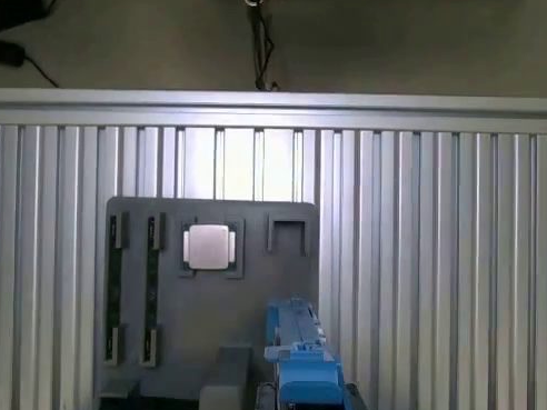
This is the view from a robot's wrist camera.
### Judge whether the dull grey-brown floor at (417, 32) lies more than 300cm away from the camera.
No.

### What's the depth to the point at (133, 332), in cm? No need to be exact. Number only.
42

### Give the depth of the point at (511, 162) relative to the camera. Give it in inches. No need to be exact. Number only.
18

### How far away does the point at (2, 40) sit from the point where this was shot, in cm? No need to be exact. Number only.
130

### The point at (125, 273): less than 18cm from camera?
No.

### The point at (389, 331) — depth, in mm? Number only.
429

